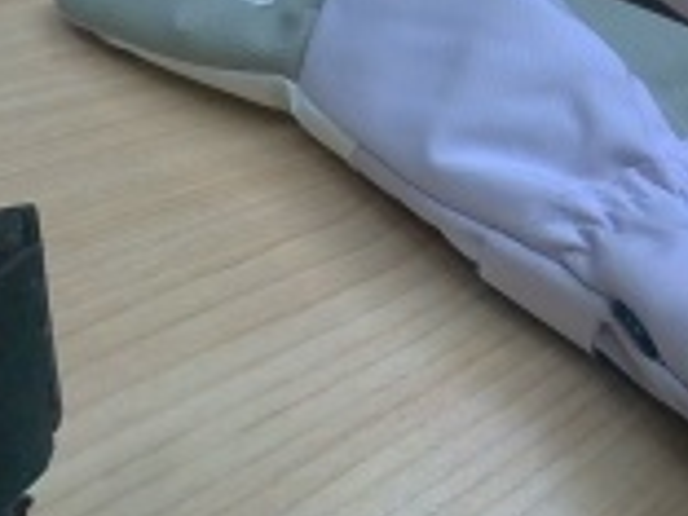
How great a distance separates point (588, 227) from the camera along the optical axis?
169 mm

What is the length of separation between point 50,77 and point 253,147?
2.41 inches

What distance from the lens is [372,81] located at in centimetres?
20.5

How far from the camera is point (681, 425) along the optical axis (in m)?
0.17

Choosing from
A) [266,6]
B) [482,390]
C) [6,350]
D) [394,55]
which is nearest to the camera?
[6,350]

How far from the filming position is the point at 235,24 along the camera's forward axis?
9.21 inches

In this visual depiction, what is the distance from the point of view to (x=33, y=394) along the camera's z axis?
0.09 meters

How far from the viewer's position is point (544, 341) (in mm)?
182

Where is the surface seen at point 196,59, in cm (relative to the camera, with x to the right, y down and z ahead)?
(-3.6, -4.9, 23.8)

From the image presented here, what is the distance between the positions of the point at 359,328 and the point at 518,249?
0.03 m

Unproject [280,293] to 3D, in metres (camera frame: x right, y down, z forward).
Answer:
(-0.012, 0.007, 0.191)

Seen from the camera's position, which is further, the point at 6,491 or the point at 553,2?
the point at 553,2

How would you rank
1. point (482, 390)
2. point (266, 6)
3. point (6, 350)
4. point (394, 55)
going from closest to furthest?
point (6, 350) → point (482, 390) → point (394, 55) → point (266, 6)

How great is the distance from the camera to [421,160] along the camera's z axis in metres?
0.19

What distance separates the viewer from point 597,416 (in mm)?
168

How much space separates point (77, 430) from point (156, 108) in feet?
0.34

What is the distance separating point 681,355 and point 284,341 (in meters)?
0.07

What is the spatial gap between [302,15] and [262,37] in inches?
0.46

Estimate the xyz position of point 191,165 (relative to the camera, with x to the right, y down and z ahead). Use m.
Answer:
(-0.034, -0.022, 0.224)

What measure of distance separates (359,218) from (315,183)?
17mm

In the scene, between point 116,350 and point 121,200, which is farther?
point 121,200

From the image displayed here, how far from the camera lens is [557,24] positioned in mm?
186

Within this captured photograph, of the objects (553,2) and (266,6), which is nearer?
(553,2)
